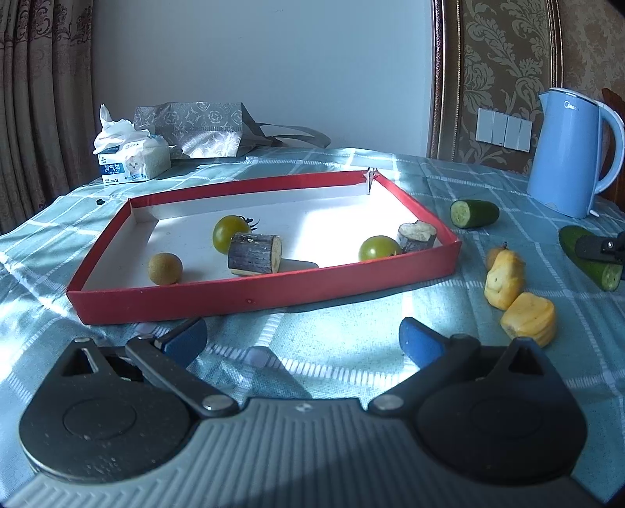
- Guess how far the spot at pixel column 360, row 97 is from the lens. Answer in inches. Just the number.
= 27.8
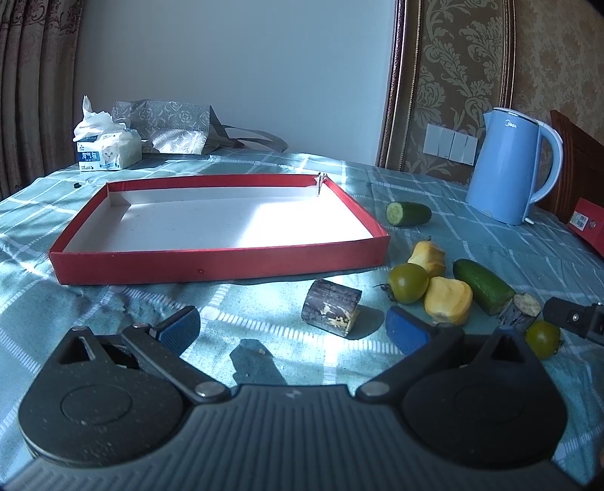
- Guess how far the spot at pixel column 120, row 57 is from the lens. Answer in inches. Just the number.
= 30.4
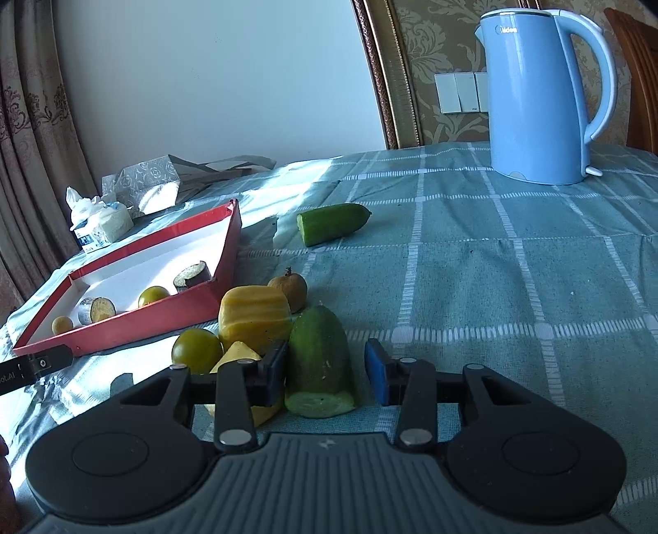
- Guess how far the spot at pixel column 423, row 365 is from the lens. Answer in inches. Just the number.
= 3.6
